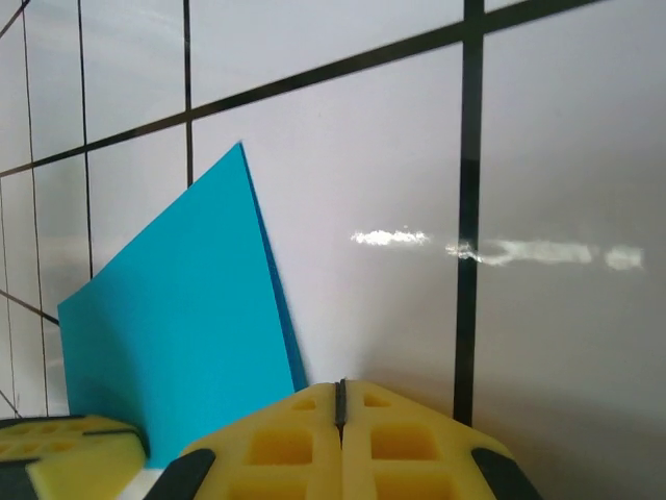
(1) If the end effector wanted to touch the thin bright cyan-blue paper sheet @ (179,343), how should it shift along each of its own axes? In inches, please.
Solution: 2 in to the left, 1 in down and 2 in forward
